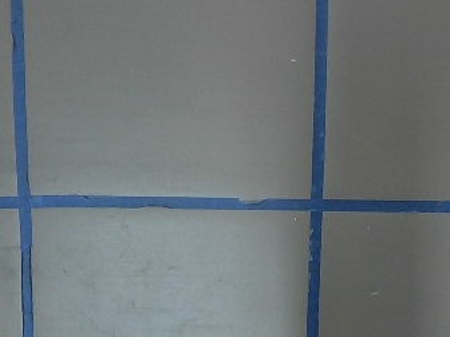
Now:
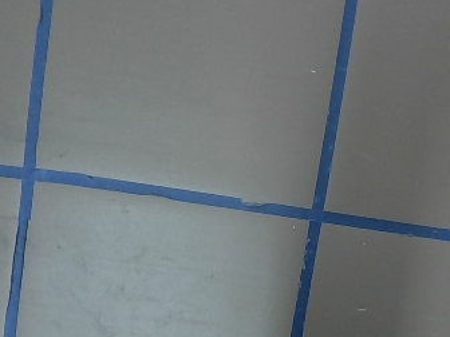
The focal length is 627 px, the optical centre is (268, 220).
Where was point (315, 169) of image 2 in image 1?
[308, 158]
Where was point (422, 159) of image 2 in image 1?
[416, 134]
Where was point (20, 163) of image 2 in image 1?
[15, 193]
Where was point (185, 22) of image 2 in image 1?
[157, 28]
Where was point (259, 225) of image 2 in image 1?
[259, 222]
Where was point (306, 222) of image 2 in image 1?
[307, 213]
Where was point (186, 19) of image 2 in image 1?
[158, 25]
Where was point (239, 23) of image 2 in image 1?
[211, 22]
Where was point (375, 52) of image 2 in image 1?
[353, 32]
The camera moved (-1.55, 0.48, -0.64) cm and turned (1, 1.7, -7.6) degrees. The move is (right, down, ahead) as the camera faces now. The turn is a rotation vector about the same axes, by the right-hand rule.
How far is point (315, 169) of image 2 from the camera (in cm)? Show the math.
In image 1: (308, 158)
Lens distortion: small
Corrected for the turn = (308, 158) rotated by (-1, -1.7, 7.6) degrees = (296, 174)
Parallax in x = 296 − 315 = -19 px
Pixels from centre = 296 − 268 = 28 px
Depth = (focal length × move right − pixels from centre × move ahead) ÷ parallax = (627 × (-1.55) − 28 × (-0.64)) ÷ (-19) = (-971.85 − (-17.92)) ÷ (-19) = -953.93 ÷ (-19) = 50.2 cm
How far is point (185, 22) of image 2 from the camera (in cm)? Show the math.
In image 1: (157, 28)
Lens distortion: small
Corrected for the turn = (157, 28) rotated by (-1, -1.7, 7.6) degrees = (164, 25)
Parallax in x = 164 − 185 = -21 px
Pixels from centre = 164 − 268 = -104 px
Depth = (focal length × move right − pixels from centre × move ahead) ÷ parallax = (627 × (-1.55) − (-104) × (-0.64)) ÷ (-21) = (-971.85 − 66.56) ÷ (-21) = -1038.41 ÷ (-21) = 49.4 cm
